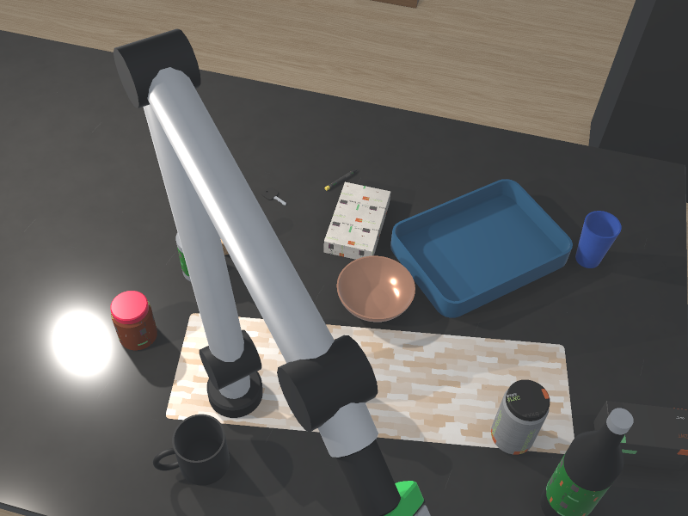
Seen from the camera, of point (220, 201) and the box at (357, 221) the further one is the box at (357, 221).
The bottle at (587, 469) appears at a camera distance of 1.09 meters.
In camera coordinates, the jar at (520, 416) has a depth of 1.22 meters.
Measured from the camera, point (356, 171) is 1.72 meters away.
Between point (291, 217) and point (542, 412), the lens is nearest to point (542, 412).
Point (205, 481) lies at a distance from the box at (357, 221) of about 0.59 meters.
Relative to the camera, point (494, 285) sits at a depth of 1.48 meters.
